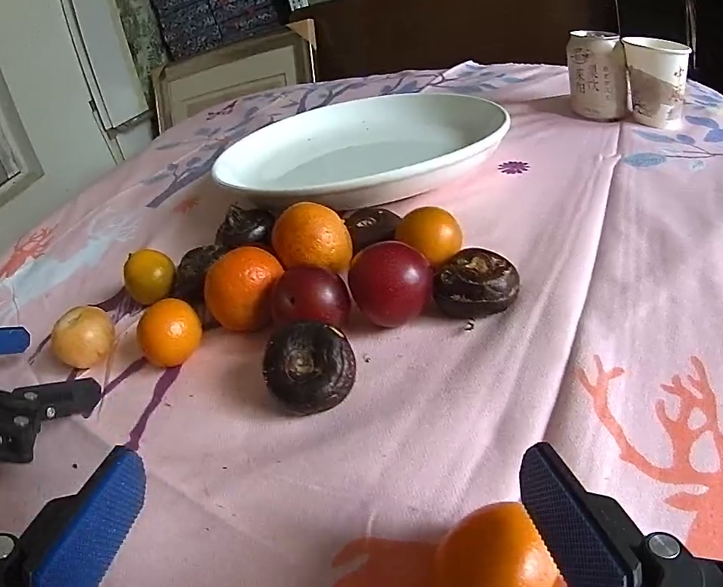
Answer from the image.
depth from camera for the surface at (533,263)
It's 0.248m away.
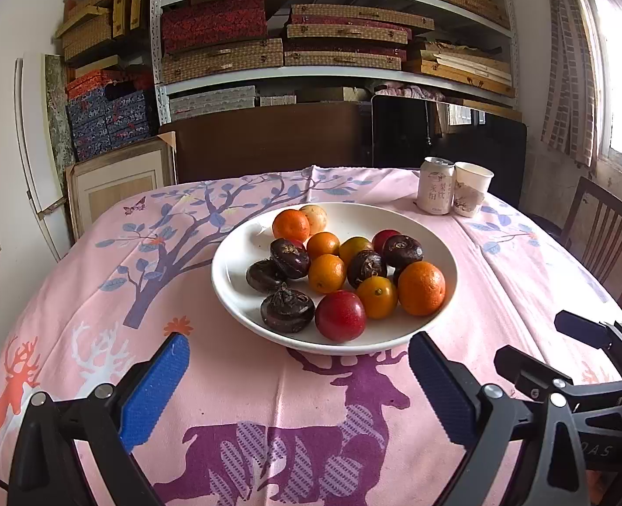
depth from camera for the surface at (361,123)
It's 1.077m away.
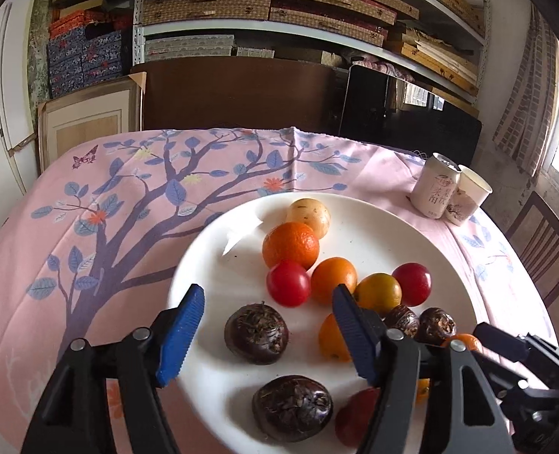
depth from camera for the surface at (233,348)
It's 0.122m away.
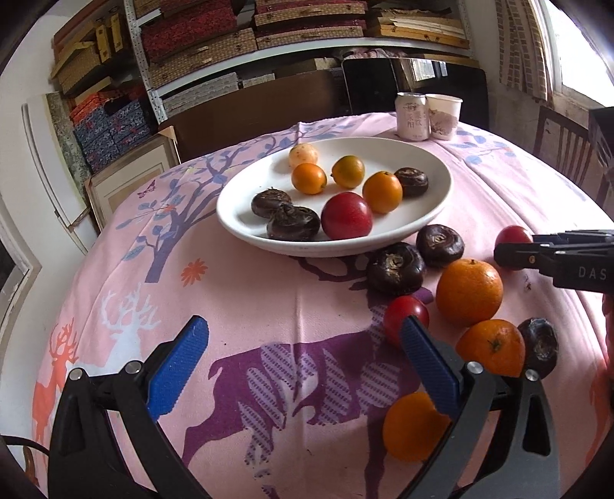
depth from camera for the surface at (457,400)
It's 0.053m away.
